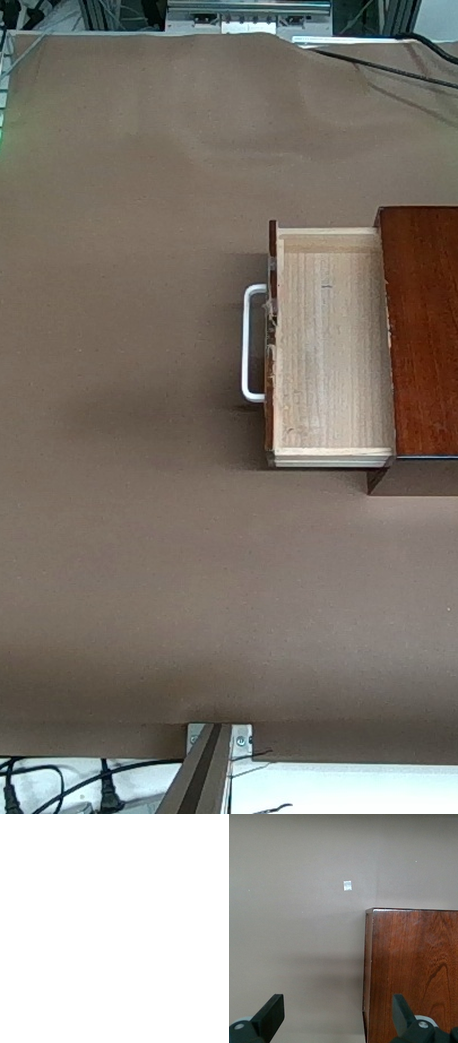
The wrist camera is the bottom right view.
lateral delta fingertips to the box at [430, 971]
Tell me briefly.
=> Best guess: 18.1 centimetres right.
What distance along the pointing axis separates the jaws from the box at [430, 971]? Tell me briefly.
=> 22.7 centimetres forward.
